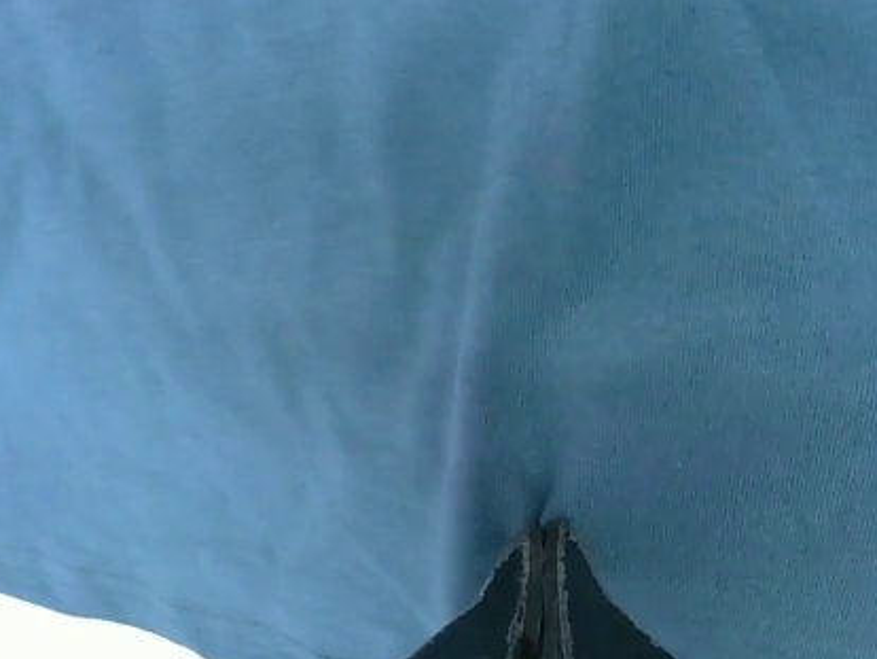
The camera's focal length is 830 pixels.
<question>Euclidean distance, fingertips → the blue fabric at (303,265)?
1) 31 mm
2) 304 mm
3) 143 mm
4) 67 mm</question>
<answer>4) 67 mm</answer>
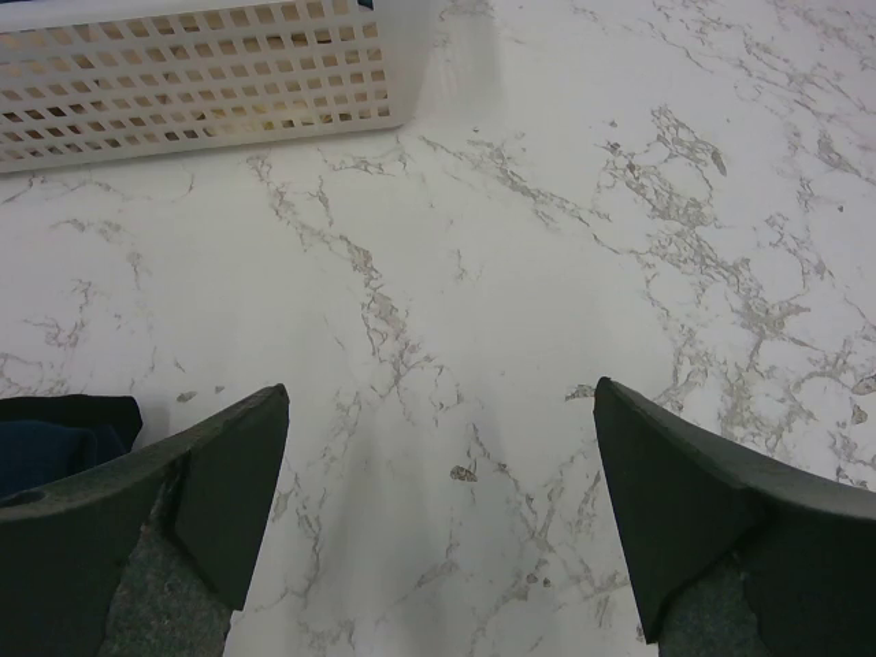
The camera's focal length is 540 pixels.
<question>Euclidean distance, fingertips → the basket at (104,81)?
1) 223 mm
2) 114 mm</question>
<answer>1) 223 mm</answer>
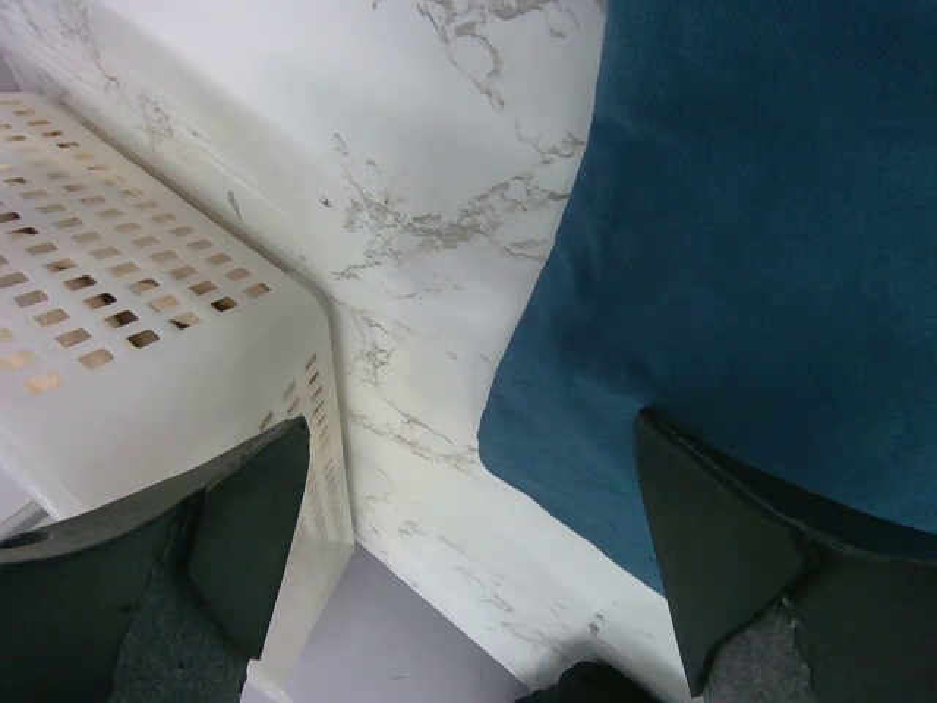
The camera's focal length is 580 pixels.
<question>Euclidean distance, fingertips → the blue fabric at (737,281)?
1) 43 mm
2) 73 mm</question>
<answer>2) 73 mm</answer>
